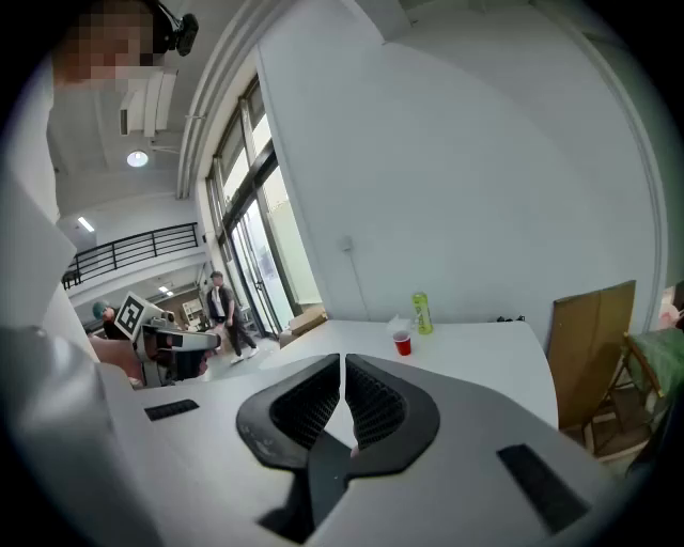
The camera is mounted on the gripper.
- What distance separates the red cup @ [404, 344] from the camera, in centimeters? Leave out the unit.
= 51.8
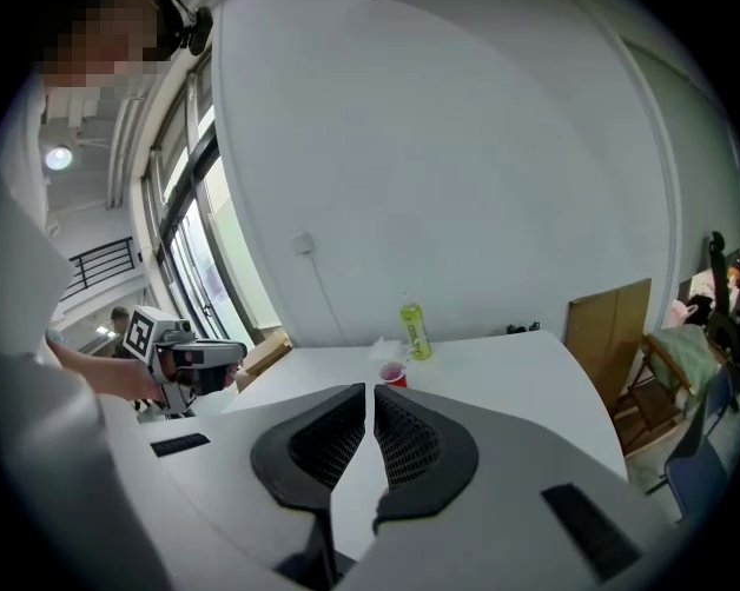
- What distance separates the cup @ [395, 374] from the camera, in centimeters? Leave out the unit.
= 41.7
